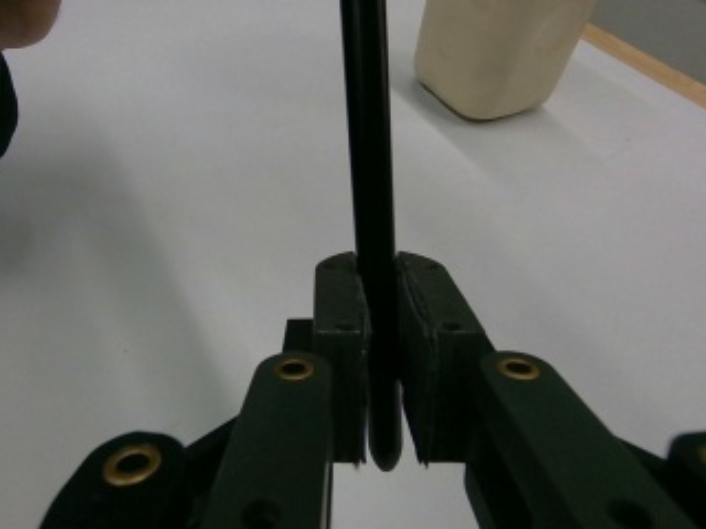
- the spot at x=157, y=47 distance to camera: 0.346 m
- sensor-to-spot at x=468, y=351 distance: 0.076 m
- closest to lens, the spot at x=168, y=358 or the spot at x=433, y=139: The spot at x=168, y=358
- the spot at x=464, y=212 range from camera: 0.262 m
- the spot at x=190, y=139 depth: 0.277 m
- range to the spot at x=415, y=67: 0.342 m
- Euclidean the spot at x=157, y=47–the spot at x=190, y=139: 0.121 m
